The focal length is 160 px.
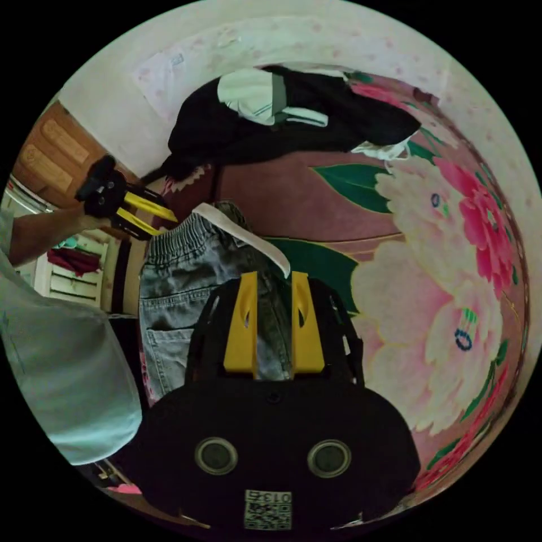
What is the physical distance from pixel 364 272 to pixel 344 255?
4.5cm

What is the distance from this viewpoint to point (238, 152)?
32.8cm

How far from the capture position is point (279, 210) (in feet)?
0.946

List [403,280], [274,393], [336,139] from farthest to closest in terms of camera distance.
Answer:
1. [336,139]
2. [403,280]
3. [274,393]

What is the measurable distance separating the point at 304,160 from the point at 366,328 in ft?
1.237

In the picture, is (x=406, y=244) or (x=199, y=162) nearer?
(x=406, y=244)

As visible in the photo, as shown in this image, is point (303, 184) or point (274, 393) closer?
point (274, 393)

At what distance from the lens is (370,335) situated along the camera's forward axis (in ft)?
0.709

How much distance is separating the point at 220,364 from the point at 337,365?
5.1 cm

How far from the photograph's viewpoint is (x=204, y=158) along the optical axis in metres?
0.340

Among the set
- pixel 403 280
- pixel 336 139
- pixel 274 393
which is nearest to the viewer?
pixel 274 393

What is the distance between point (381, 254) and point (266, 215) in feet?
0.739

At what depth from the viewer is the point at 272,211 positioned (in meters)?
0.290

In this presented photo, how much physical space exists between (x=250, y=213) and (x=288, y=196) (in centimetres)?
8.3

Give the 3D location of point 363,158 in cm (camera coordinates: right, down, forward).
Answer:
(23.1, -30.0, 29.6)

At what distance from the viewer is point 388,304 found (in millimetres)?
222

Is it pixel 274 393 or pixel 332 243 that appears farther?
pixel 332 243

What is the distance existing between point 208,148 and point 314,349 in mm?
509

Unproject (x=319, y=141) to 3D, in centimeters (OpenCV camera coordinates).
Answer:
(11.9, -34.1, 30.5)

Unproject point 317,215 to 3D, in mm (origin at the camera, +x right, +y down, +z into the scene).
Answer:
(83, -113, 275)

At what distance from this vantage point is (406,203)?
25.4 centimetres

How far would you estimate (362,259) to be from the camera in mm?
245

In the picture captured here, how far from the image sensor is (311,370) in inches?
2.35
